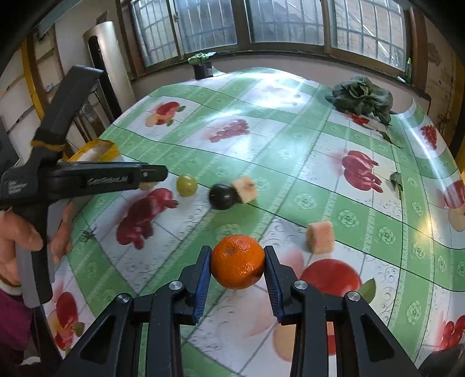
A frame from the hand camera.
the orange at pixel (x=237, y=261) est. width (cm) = 3.3
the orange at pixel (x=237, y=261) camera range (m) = 0.098
